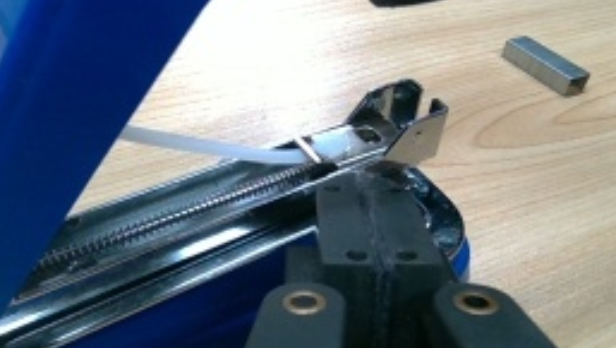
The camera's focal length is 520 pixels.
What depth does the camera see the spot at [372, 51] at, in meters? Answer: 0.23 m
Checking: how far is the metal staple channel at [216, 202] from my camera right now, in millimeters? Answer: 94 mm
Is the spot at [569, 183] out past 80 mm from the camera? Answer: yep
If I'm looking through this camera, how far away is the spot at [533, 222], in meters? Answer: 0.15 m
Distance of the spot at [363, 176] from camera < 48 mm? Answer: nope
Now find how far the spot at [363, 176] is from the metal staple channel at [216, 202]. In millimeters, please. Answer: 28 mm
